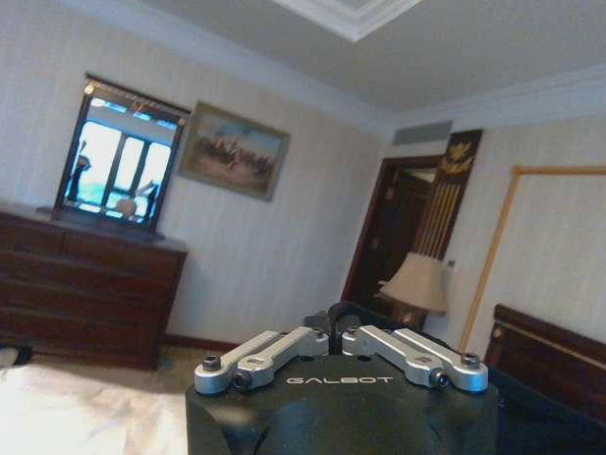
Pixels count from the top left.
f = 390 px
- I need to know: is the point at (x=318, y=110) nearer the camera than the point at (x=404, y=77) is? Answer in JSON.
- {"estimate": false}
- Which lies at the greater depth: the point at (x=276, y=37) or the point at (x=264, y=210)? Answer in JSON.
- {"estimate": "point at (x=264, y=210)"}
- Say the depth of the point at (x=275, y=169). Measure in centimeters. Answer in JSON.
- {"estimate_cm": 337}
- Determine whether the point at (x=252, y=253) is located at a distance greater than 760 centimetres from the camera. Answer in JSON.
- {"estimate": false}
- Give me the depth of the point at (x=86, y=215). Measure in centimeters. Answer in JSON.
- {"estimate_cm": 283}
